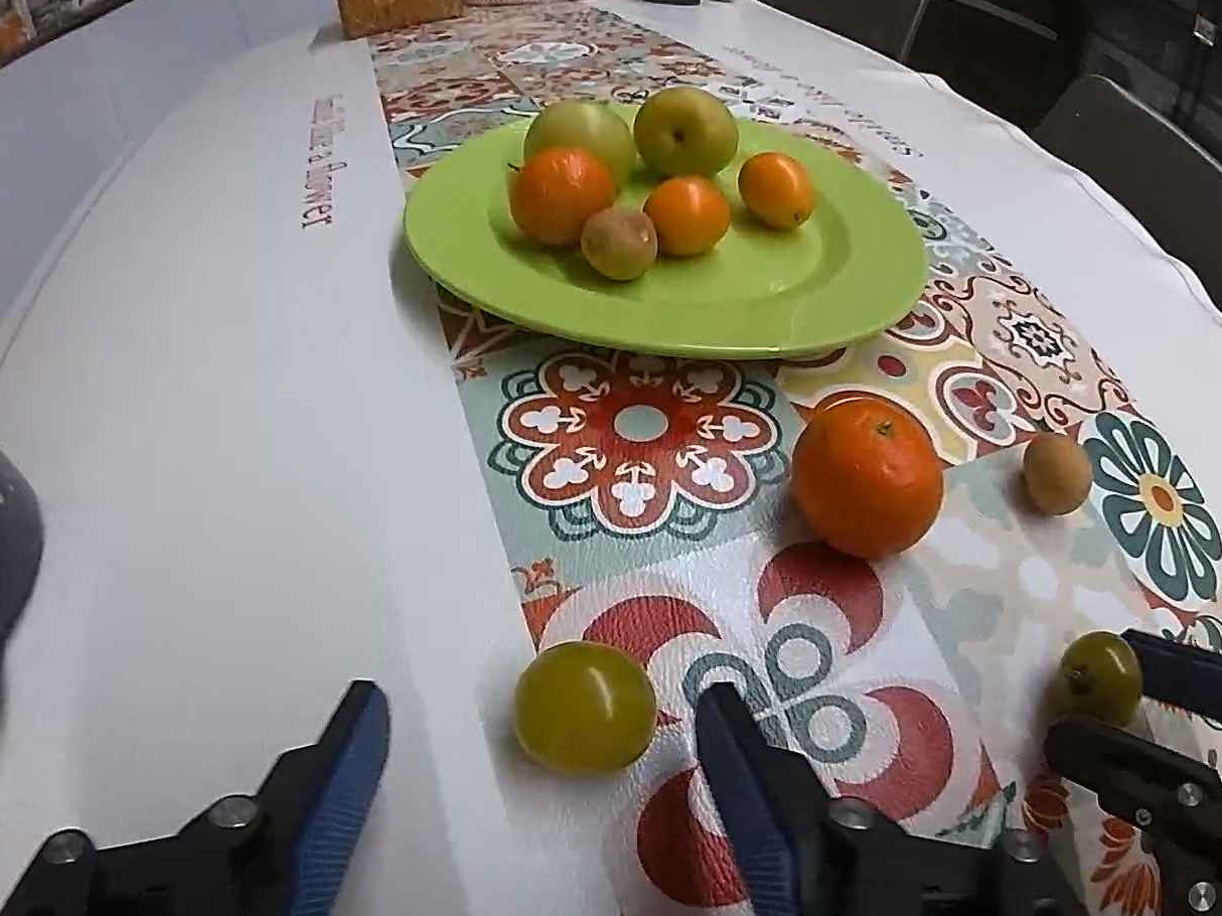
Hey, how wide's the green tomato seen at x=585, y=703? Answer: Edge to edge, the green tomato seen at x=585, y=703 spans 2.8cm.
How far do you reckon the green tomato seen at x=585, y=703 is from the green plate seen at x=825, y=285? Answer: The 3D distance between the green tomato seen at x=585, y=703 and the green plate seen at x=825, y=285 comes to 17.5cm.
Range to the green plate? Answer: Measured from the camera, the green plate is 19.5cm away.
